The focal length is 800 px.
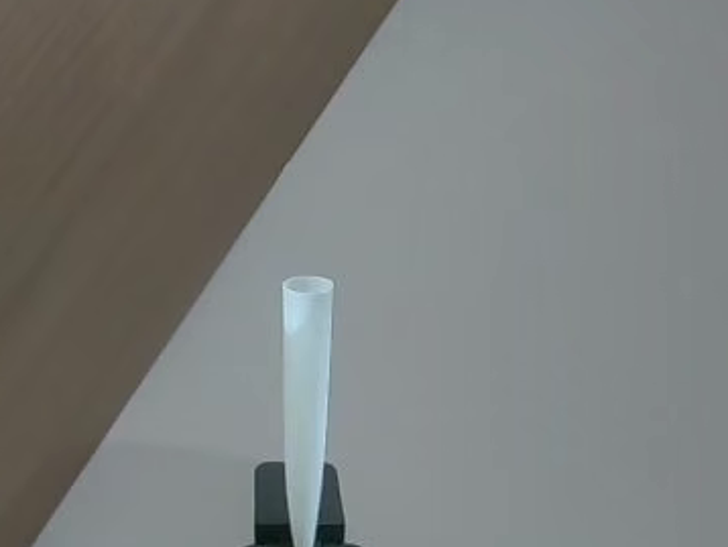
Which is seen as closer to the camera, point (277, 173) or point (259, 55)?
point (259, 55)

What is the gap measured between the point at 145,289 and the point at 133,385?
12.0cm

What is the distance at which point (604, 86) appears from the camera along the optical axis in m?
0.630

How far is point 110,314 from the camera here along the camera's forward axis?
0.608 meters

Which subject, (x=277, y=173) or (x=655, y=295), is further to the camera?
(x=277, y=173)

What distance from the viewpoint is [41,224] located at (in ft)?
1.555

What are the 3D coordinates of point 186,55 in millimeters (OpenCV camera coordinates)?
(-115, -140, 510)

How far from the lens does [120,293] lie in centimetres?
60.3

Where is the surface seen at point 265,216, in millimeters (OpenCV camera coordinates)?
(-89, -51, 716)

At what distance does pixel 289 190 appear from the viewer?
2.305 feet

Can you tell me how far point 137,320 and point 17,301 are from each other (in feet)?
0.526

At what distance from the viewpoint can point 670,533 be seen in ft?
1.828

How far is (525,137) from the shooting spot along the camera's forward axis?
0.646 m

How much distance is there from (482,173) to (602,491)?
0.254 meters

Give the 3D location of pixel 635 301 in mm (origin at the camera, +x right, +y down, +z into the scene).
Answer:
(192, 21, 596)

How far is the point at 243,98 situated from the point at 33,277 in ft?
0.686

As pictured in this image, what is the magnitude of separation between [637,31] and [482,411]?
308 mm

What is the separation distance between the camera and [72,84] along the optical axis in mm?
428

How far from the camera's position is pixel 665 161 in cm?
60.6

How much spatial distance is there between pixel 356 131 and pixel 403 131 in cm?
4.0
